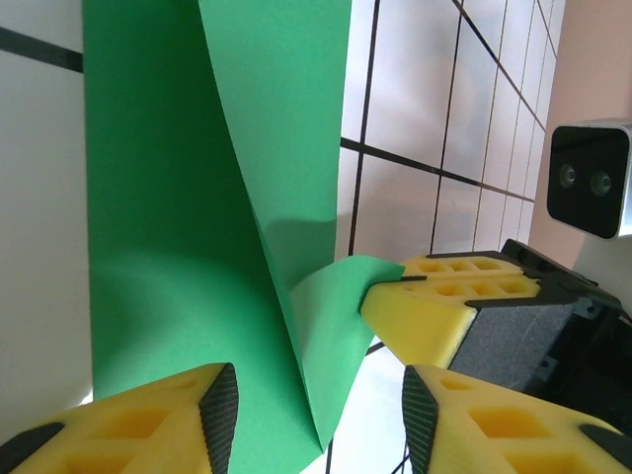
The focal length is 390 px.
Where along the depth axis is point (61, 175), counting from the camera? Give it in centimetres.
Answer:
8.0 cm
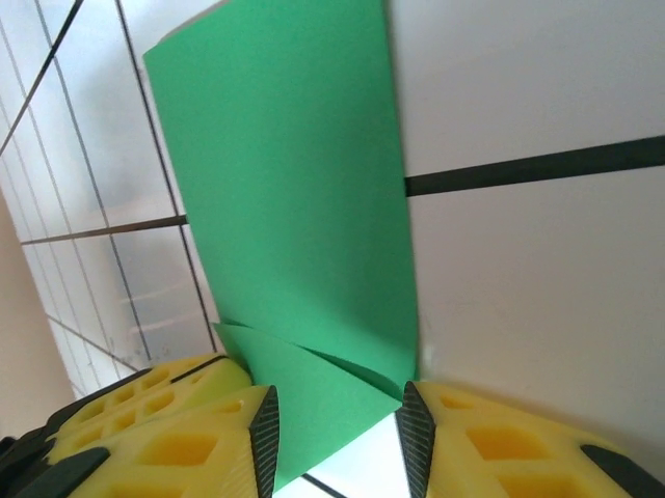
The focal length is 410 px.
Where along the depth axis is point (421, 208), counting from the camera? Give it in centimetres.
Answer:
8.4 cm
